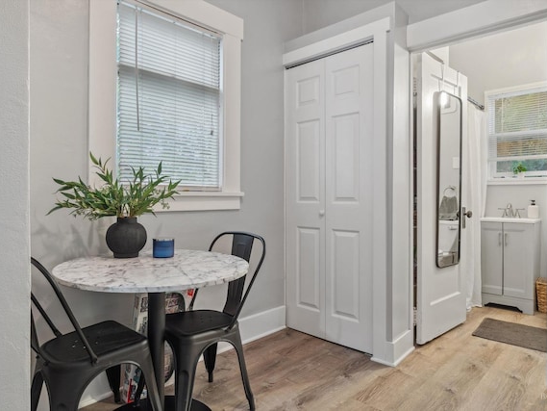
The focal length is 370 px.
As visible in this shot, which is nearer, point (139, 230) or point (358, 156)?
point (139, 230)

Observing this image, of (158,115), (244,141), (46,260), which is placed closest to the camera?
(46,260)

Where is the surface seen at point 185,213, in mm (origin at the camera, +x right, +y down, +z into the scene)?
(-566, 49, 2384)

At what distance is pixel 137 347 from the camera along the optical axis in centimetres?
151

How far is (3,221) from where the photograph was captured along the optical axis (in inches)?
31.9

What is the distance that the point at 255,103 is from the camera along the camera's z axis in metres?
2.86

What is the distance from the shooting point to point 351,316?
2.69 meters

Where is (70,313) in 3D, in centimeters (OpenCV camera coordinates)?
(-72, 38, 131)

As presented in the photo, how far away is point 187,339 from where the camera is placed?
1.64m

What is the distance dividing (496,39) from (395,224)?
301cm

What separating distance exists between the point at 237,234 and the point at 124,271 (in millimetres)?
773

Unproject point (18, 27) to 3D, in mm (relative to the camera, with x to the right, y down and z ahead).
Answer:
(-573, -400, 831)

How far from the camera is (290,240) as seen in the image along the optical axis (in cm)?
309

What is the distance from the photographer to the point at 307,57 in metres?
2.90

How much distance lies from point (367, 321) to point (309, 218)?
2.84 ft

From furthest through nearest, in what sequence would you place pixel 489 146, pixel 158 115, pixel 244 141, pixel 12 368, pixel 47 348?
1. pixel 489 146
2. pixel 244 141
3. pixel 158 115
4. pixel 47 348
5. pixel 12 368

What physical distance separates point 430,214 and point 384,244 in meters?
0.69

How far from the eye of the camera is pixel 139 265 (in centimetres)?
167

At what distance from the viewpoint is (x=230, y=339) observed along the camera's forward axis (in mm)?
1765

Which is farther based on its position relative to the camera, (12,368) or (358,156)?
(358,156)

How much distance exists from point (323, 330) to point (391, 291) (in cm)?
67

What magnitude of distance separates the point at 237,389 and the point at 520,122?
13.4 feet

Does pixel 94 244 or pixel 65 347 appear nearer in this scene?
pixel 65 347
